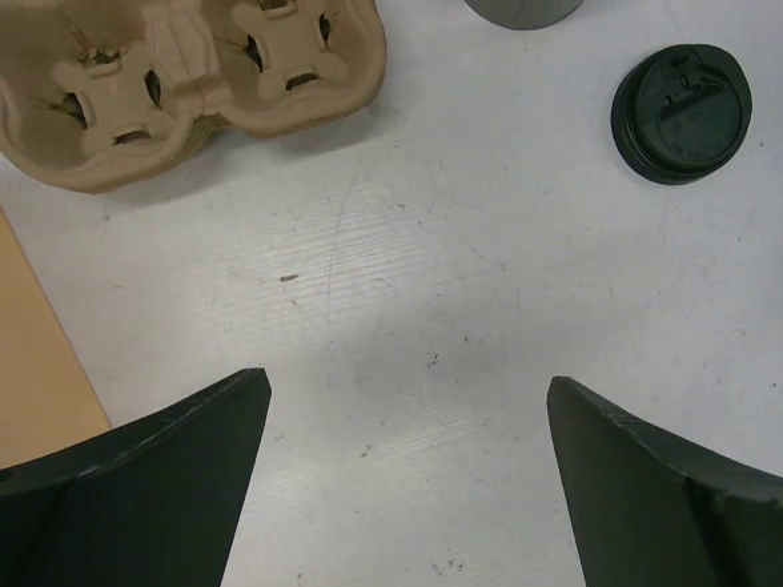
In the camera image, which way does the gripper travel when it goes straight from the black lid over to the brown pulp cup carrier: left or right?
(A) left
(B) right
(A) left
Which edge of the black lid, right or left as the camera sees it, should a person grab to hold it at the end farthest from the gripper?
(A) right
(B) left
(A) right
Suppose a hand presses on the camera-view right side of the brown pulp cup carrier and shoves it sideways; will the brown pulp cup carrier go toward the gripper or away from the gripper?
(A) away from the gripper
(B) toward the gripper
(A) away from the gripper
